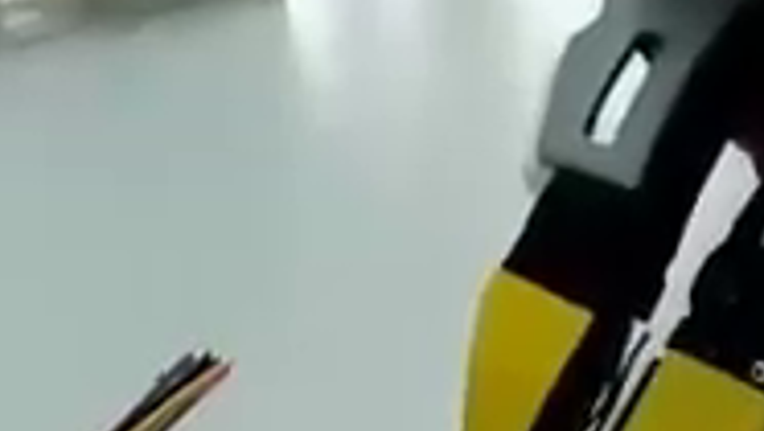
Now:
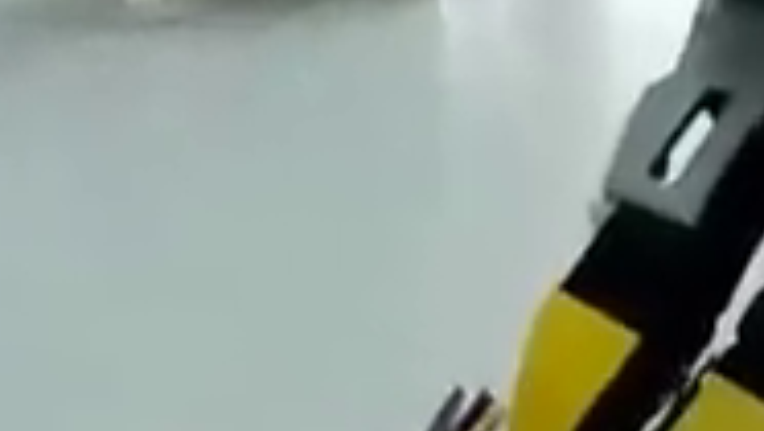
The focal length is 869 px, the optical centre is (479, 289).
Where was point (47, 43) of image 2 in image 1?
out of view
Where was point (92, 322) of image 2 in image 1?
out of view
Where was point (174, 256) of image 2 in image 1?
out of view
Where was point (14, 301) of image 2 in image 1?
out of view
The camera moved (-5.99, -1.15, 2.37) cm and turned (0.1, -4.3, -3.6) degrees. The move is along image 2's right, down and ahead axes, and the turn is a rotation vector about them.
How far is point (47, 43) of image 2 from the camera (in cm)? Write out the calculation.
Match in image 1: out of view, so can't triangulate
Depth ≈ 56.2 cm
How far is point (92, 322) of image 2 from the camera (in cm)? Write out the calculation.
Match in image 1: out of view, so can't triangulate
Depth ≈ 24.2 cm
